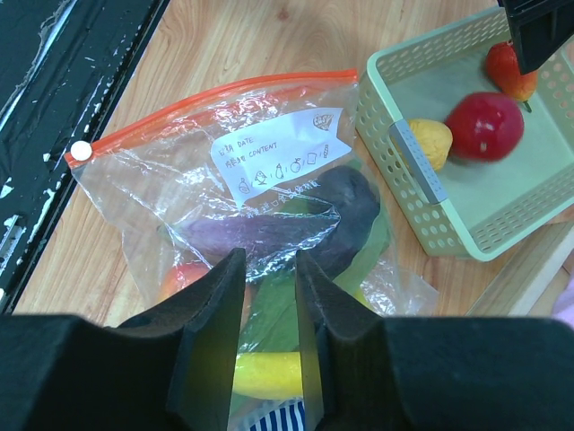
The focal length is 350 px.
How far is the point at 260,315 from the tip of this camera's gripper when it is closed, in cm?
13.5

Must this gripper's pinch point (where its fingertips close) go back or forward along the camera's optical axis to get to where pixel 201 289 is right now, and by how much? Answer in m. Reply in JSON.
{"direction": "back", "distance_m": 0.052}

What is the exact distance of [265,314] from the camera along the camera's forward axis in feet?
0.89

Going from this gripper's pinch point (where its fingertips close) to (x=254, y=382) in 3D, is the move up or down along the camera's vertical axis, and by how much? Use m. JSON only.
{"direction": "down", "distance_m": 0.100}

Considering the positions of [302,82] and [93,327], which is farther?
[302,82]

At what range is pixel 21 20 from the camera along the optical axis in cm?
32.3

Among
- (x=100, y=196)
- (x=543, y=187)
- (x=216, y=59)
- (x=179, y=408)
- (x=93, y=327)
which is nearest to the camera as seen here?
(x=93, y=327)

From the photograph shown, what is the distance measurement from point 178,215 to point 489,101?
1.097 feet

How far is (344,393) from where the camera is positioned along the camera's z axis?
5.1 centimetres

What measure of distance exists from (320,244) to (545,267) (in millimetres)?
250

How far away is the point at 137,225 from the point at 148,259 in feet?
0.10

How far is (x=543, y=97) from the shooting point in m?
0.45

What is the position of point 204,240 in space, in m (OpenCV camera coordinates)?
(-0.063, 0.021, 0.275)

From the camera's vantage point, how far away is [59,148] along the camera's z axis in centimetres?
31.5

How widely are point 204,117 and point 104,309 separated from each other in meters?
0.18

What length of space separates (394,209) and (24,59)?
390mm

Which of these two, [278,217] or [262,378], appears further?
[278,217]

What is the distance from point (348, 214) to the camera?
0.936ft

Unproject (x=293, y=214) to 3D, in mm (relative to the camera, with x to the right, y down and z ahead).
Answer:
(7, 1, 275)

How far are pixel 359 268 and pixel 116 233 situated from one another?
21.5 cm

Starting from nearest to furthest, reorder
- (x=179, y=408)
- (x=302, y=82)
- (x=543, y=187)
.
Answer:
(x=179, y=408) < (x=302, y=82) < (x=543, y=187)

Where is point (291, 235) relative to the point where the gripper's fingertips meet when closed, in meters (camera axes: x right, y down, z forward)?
(0.012, -0.002, 0.124)

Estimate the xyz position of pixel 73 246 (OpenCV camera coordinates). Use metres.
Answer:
(-0.183, 0.029, 0.301)

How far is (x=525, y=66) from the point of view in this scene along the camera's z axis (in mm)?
283

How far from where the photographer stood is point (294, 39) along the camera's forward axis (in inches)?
15.45

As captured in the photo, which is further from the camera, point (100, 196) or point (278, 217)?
point (100, 196)

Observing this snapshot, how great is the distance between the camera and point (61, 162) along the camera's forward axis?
312 mm
